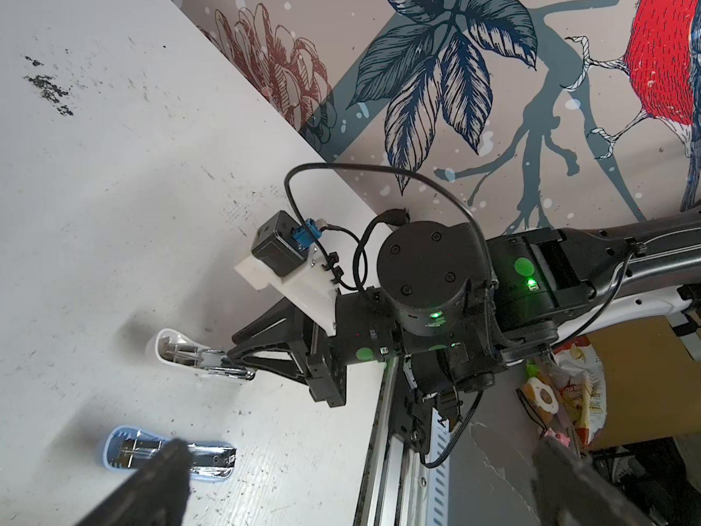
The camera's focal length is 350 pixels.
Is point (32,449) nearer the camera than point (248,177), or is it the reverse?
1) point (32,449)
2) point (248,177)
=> 1)
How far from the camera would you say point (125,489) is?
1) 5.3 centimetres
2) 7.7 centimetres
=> 2)
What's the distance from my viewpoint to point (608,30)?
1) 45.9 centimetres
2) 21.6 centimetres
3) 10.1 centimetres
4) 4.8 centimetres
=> 1)
